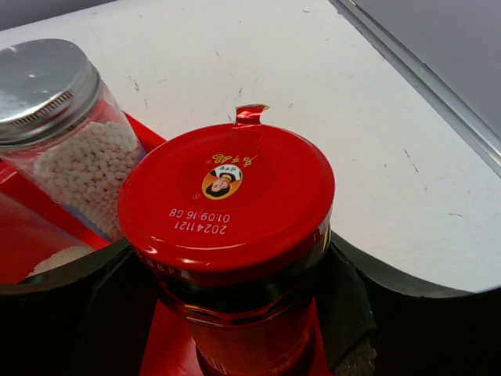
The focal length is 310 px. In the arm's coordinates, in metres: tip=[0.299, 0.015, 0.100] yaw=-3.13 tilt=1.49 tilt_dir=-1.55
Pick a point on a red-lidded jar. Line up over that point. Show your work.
Red-lidded jar: pixel (225, 207)
Spot straight below the gripper: (237, 226)
Error right in the image ≈ 0.008 m (as if seen from straight overhead; perspective puts the point's pixel left of the landing spot)
Error up in the image ≈ -0.027 m (as if seen from straight overhead; perspective puts the point's pixel above the landing spot)
Image right, in the arm's axes = (cos(yaw), sin(yaw)) = (cos(-3.13), sin(-3.13)) = (-1.000, -0.012)
Image up, in the arm's axes = (-sin(yaw), cos(yaw)) = (0.012, -1.000)
Move = error right · image right + error up · image up = 0.008 · (-1.000, -0.012) + (-0.027) · (0.012, -1.000) = (-0.008, 0.027) m
Target = tip + move = (0.299, 0.015) + (-0.008, 0.027) = (0.291, 0.042) m
Length of the move = √((-0.008)² + 0.027²) = 0.028 m
Lined up before moving (within 0.02 m)? 0.028 ≥ 0.02, so no
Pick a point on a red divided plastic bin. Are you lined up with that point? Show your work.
Red divided plastic bin: pixel (169, 356)
Spot straight below the gripper: (237, 226)
Error right in the image ≈ -0.058 m
Error up in the image ≈ -0.046 m
Image right, in the arm's axes = (cos(yaw), sin(yaw)) = (cos(-3.13), sin(-3.13)) = (-1.000, -0.012)
Image up, in the arm's axes = (-sin(yaw), cos(yaw)) = (0.012, -1.000)
Move = error right · image right + error up · image up = -0.058 · (-1.000, -0.012) + (-0.046) · (0.012, -1.000) = (0.057, 0.047) m
Target = tip + move = (0.299, 0.015) + (0.057, 0.047) = (0.356, 0.062) m
Length of the move = √(0.057² + 0.047²) = 0.074 m
Lined up (within 0.02 m)? 0.074 ≥ 0.02, so no
